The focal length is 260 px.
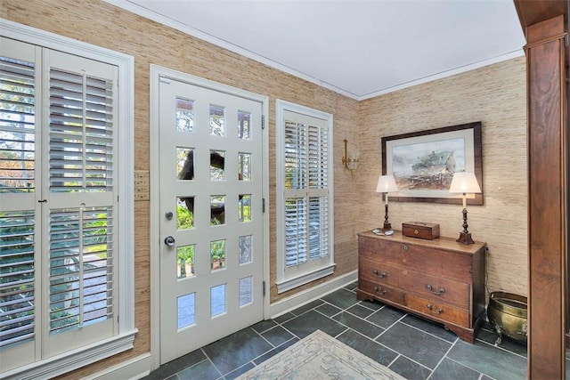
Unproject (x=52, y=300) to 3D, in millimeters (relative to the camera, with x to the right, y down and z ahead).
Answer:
(-1360, 647, 1521)

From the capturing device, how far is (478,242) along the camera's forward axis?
8.35ft

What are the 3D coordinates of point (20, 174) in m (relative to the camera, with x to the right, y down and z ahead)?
(-1.47, -0.08, 1.44)

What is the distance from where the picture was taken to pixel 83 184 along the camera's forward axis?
1.62 m

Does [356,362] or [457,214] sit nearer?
[356,362]

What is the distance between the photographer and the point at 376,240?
2.84 meters

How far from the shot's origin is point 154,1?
1753 mm

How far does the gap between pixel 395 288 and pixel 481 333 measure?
2.47 feet

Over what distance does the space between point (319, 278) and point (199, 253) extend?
1.55m

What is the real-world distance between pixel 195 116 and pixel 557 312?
246 centimetres

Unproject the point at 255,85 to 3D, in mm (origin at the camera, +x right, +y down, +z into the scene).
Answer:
(-284, -994, 2475)

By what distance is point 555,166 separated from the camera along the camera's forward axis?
120 centimetres

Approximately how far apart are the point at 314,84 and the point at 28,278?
294 centimetres

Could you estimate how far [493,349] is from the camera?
2090mm

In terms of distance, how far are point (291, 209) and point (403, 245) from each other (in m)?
1.19

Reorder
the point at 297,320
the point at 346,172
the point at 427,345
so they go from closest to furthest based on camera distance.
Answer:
the point at 427,345, the point at 297,320, the point at 346,172

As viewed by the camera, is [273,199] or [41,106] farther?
[273,199]

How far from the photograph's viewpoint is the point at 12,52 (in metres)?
1.41

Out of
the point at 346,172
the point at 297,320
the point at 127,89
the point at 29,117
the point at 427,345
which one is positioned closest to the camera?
the point at 29,117

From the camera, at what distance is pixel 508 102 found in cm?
246

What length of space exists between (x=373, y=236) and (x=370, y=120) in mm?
1603

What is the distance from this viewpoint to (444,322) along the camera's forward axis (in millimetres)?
2338

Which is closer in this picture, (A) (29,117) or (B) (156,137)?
(A) (29,117)
